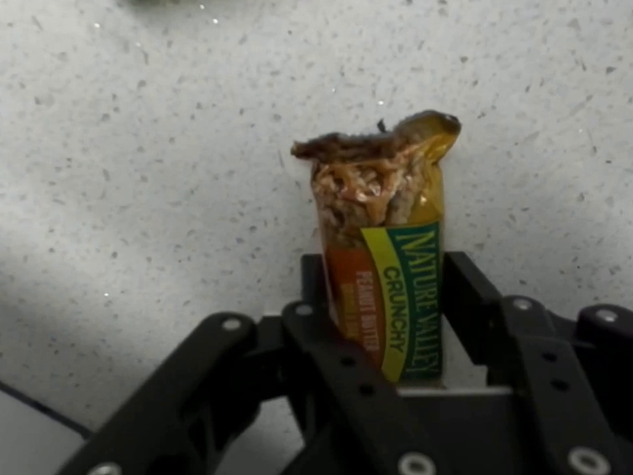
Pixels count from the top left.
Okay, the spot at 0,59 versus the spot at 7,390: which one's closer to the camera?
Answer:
Looks like the spot at 0,59.
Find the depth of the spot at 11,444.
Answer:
I'd estimate 19.7 cm.
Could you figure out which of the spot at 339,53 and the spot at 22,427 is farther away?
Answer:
The spot at 22,427.
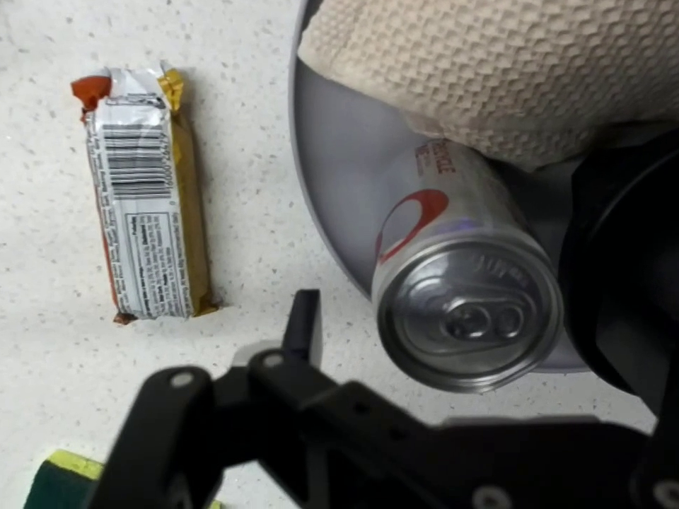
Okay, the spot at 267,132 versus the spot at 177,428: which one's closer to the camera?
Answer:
Looks like the spot at 177,428.
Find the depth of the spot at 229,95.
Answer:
I'd estimate 23.2 cm.
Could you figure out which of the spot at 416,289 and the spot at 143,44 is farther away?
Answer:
The spot at 143,44.
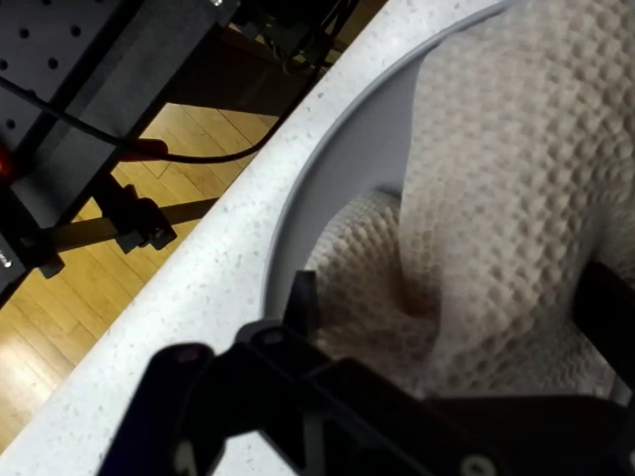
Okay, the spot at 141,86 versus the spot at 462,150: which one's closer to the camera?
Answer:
Looks like the spot at 462,150.
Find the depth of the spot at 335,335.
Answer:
I'd estimate 15.1 cm.
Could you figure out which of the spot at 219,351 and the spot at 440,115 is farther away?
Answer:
The spot at 219,351.
